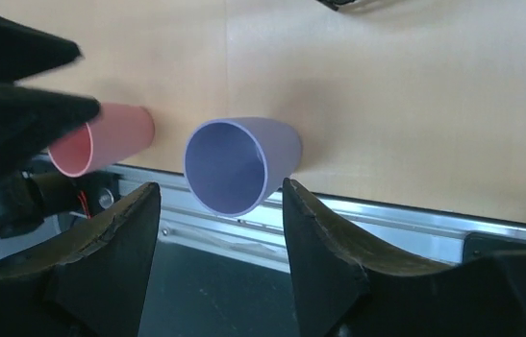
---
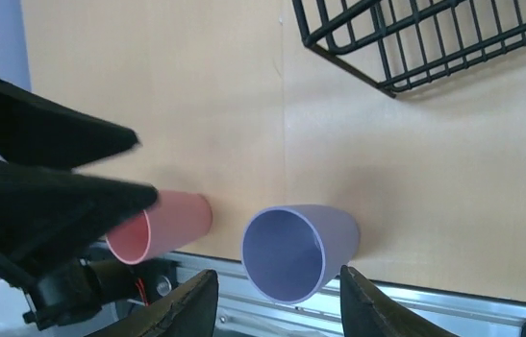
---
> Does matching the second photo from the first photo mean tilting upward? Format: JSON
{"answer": "yes"}
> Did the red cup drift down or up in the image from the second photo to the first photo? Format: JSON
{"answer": "up"}
